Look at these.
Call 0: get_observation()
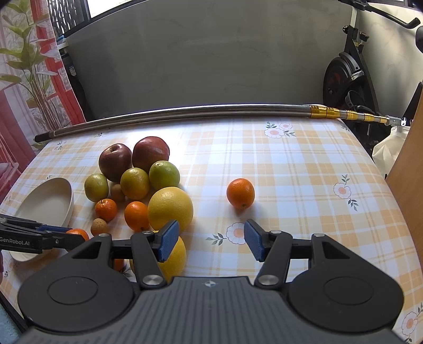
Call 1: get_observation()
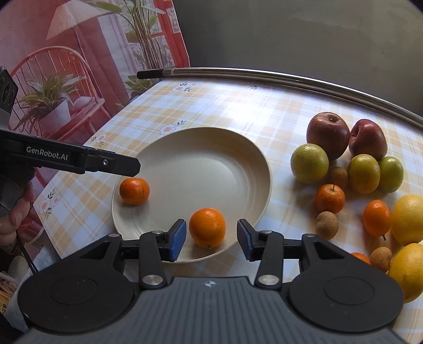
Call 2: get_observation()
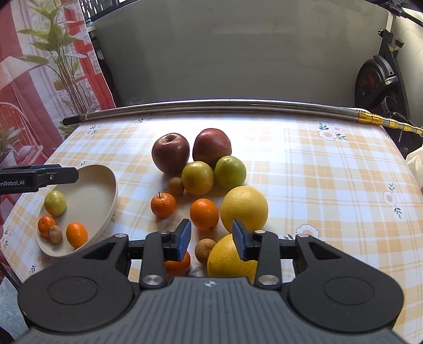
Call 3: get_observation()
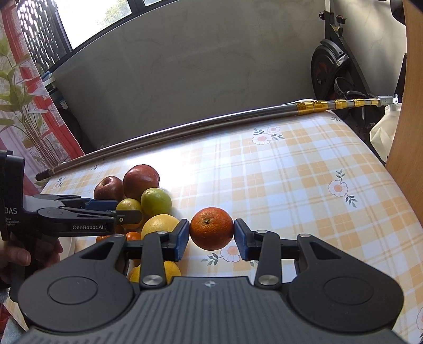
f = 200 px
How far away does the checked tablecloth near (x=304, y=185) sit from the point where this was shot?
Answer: Estimated at 26 cm.
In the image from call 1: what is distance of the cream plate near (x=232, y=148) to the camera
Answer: I'd say 26 cm.
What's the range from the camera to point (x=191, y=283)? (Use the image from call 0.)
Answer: Looks like 5 cm.
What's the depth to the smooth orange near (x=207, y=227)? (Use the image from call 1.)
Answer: Around 17 cm.
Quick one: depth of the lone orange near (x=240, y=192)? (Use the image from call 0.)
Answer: Its depth is about 24 cm.
